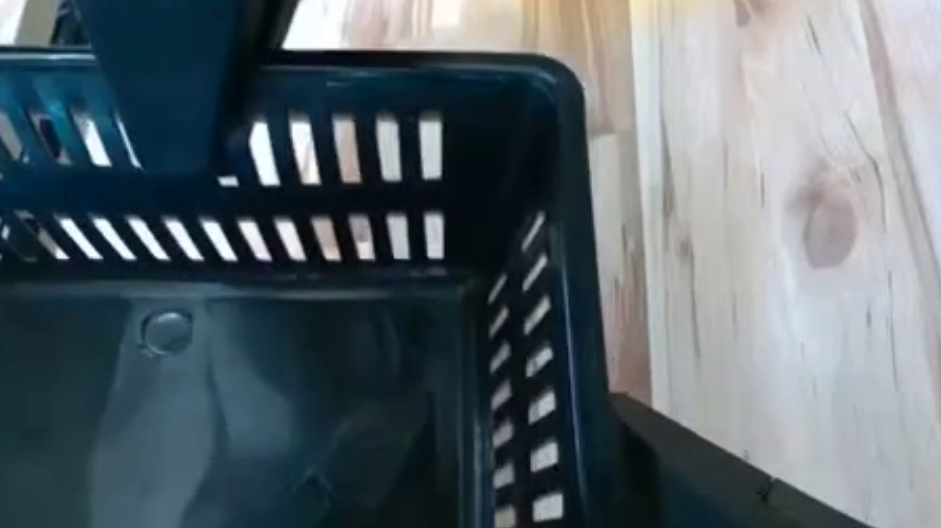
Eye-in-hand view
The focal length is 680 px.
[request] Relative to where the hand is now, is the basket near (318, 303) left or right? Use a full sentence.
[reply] With the gripper as reference, the basket near (318, 303) sits to the left.
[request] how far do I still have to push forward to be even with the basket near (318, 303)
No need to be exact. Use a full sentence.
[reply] Along the gripper's pointing direction, the basket near (318, 303) lies ahead of the fingertips by 8 cm.
